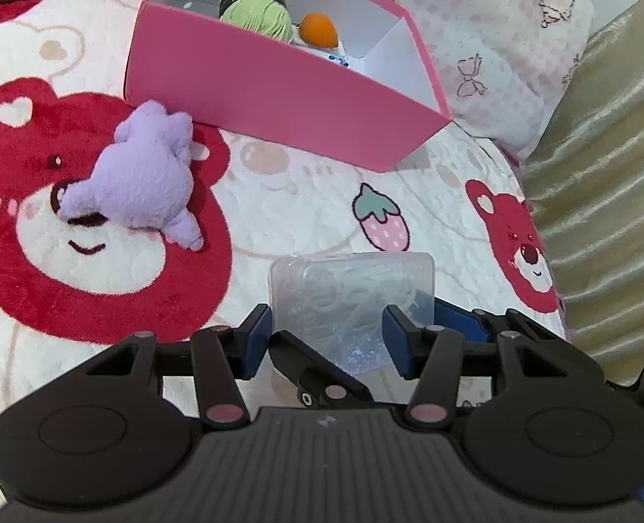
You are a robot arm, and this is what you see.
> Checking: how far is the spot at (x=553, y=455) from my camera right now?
1.7 inches
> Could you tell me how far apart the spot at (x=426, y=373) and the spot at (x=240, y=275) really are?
7.8 inches
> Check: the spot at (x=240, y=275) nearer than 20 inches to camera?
yes
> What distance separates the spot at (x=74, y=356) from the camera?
6.7 inches
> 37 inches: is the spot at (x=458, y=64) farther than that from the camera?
no
